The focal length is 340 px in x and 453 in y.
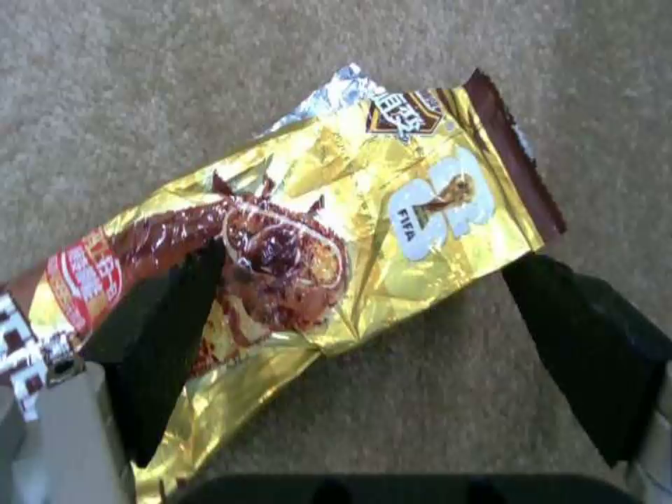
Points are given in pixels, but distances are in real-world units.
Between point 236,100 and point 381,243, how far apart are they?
0.258 ft

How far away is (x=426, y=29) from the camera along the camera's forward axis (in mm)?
164

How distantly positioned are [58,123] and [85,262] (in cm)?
4.9

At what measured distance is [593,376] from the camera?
0.08 meters

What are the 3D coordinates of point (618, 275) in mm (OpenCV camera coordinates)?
(124, 6, 149)

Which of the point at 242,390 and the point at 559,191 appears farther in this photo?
the point at 559,191

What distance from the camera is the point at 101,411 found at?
0.06 m

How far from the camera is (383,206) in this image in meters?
0.12

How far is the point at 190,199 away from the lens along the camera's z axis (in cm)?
12.2

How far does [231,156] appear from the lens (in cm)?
12.8

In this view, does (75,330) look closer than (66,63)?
Yes

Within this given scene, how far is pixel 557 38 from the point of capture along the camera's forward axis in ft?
0.57

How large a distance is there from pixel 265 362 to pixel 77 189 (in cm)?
8.9

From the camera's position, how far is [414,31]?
0.16 metres

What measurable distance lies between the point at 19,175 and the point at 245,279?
0.303 ft

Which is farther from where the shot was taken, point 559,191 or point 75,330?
point 559,191

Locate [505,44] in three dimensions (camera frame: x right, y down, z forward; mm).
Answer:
(84, -79, 168)

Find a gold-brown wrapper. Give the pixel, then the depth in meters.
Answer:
[336, 230], 0.119 meters
